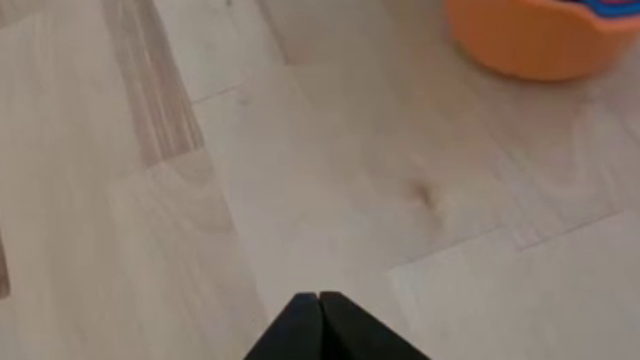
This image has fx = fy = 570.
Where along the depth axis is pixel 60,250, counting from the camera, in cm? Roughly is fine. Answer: 22 centimetres.
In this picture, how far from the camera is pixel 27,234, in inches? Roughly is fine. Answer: 9 inches.
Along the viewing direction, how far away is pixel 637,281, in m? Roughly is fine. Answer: 0.20 metres.
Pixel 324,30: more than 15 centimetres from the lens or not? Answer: Yes.
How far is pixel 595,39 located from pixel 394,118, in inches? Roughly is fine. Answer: 3 inches.
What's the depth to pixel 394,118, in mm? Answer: 232 millimetres.
